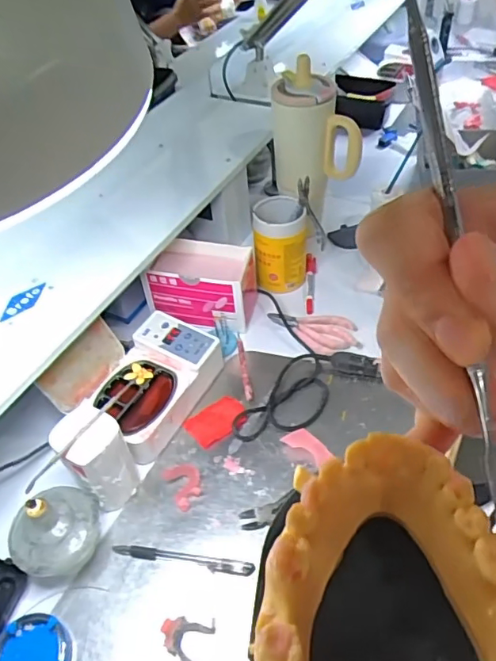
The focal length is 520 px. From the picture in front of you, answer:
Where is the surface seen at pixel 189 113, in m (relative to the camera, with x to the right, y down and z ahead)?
(-0.101, -0.375, 0.899)

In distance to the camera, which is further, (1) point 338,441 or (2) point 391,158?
(2) point 391,158

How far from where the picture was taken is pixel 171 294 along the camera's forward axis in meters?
0.767

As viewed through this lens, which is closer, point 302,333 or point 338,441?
point 338,441

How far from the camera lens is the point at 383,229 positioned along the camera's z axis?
0.141 m

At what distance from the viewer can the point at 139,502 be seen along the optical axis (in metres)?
0.621

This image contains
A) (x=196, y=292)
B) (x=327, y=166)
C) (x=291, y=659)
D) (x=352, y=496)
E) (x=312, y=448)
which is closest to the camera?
(x=291, y=659)

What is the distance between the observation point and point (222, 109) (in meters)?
0.946

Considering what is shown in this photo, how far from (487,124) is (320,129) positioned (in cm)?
59.8

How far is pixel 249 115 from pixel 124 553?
753 millimetres

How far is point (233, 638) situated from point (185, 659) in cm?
4.9

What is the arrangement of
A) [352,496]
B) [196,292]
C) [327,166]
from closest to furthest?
[352,496] → [196,292] → [327,166]

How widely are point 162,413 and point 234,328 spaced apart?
0.633 feet

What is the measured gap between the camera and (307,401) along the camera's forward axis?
0.699 metres

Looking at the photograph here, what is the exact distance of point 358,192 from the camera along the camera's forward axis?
997 millimetres

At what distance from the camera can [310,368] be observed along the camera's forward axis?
2.418 ft

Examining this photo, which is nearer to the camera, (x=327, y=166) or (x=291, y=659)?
(x=291, y=659)

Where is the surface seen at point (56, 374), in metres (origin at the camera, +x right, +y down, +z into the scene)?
(-0.240, 0.055, 0.651)

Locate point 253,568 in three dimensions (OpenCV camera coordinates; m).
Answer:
(0.006, 0.256, 0.558)

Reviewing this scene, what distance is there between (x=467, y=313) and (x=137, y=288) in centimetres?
71.5

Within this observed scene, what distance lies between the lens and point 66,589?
21.46 inches

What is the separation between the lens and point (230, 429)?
26.57 inches

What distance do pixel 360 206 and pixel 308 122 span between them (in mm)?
267
